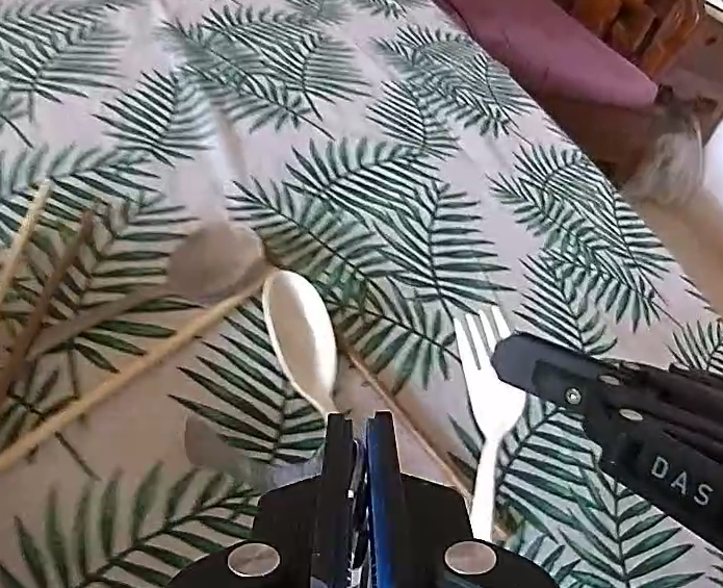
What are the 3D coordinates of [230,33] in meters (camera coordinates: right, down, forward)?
(-0.110, -0.218, 0.499)

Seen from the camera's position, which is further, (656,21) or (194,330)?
(656,21)

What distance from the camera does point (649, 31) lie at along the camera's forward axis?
1207 mm

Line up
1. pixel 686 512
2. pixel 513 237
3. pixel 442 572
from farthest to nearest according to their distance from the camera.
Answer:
pixel 513 237 > pixel 686 512 > pixel 442 572

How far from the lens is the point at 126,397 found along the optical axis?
25.8 centimetres

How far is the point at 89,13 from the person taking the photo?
453 mm

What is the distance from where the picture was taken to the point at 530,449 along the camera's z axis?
316mm

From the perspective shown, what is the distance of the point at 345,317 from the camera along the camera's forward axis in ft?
1.091

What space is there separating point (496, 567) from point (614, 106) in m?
1.203

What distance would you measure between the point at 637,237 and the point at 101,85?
1.431ft

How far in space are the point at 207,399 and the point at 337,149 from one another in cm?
22.4

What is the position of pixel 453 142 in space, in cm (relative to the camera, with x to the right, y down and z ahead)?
(7.3, -12.0, 49.6)

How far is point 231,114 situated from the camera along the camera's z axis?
16.51 inches

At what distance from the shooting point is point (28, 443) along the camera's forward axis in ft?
0.734

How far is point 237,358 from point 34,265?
11.1cm

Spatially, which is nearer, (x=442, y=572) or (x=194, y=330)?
(x=442, y=572)

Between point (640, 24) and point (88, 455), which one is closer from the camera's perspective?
point (88, 455)

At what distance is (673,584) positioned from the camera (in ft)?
0.928

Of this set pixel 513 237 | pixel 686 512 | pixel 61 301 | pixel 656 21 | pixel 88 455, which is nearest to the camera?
pixel 686 512

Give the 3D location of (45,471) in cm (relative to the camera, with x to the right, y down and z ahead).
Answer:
(-12.3, 7.0, 22.2)

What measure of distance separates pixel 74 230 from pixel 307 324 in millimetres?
129

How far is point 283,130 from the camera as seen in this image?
1.400ft
